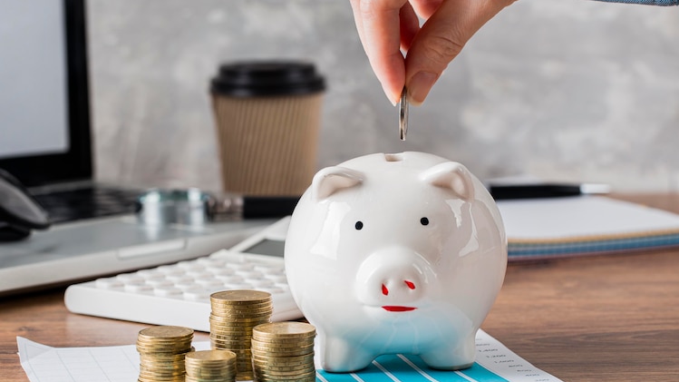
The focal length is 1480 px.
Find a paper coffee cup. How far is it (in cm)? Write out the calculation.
Location: (267, 125)
Edge pixels: (267, 61), (267, 195)
Span in the image = 195 - 61 = 134 px
Real span ~ 9.4 cm
Distance from the camera = focal length * real span / span in the image = 1480 * 9.4 / 134 = 103.8 cm
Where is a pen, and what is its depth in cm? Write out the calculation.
Location: (545, 191)
Edge pixels: (489, 191), (609, 189)
Span in the image = sqrt((609 - 489)**2 + (191 - 189)**2) = 120 px
Real span ~ 8.0 cm
Distance from the camera = focal length * real span / span in the image = 1480 * 8.0 / 120 = 98.7 cm
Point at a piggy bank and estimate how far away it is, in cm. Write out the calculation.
Location: (395, 260)
Edge pixels: (301, 309), (495, 206)
Span in the image = sqrt((495 - 301)**2 + (309 - 206)**2) = 220 px
Real span ~ 9.2 cm
Distance from the camera = focal length * real span / span in the image = 1480 * 9.2 / 220 = 61.9 cm
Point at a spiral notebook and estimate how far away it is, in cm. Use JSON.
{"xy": [595, 228], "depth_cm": 88.7}
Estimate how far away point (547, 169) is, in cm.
113.8
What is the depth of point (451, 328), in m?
0.625
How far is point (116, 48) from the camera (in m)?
1.116
